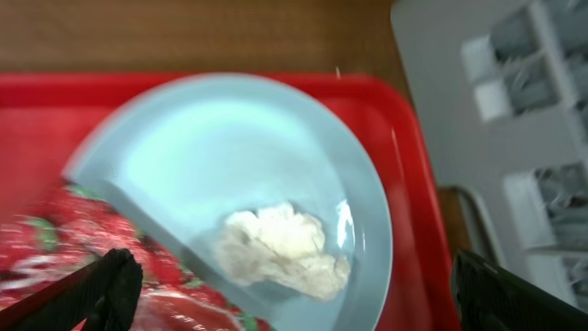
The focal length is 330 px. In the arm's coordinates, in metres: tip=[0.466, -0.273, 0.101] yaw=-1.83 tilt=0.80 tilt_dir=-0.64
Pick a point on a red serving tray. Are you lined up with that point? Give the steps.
Red serving tray: at (40, 110)
Where the gripper would land, going straight down: (231, 254)
Offset right in the picture ≈ -0.105 m
Offset up in the picture ≈ 0.072 m
Picture right, in the arm's axes = (cos(yaw), sin(yaw)) = (cos(-1.83), sin(-1.83)) = (-0.256, -0.967)
Picture up, in the arm's axes = (-sin(yaw), cos(yaw)) = (0.967, -0.256)
Move = offset right × picture right + offset up × picture up = -0.105 × (-0.256, -0.967) + 0.072 × (0.967, -0.256) = (0.097, 0.083) m
Goal = tip + move = (0.466, -0.273) + (0.097, 0.083) = (0.563, -0.190) m
Distance to move = √(0.097² + 0.083²) = 0.128 m
Lined up (within 0.02 m)? 0.128 ≥ 0.02, so no
